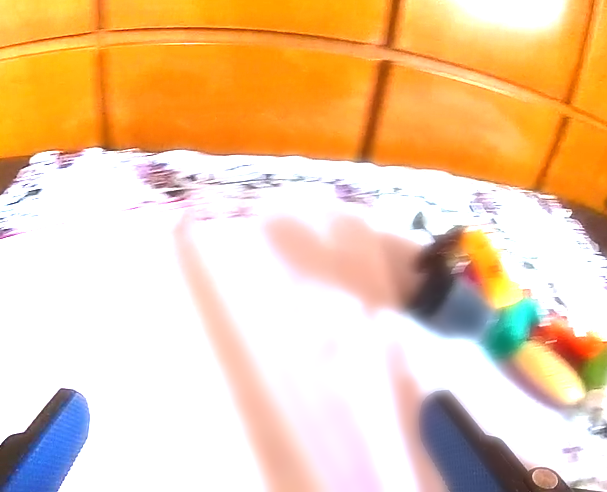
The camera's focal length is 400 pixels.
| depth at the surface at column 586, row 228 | 0.569 metres |
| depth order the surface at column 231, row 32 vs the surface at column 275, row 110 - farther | the surface at column 275, row 110 |
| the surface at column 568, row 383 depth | 0.260 metres |
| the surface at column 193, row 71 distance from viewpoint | 0.475 metres |
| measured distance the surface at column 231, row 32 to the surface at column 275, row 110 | 0.127 metres |
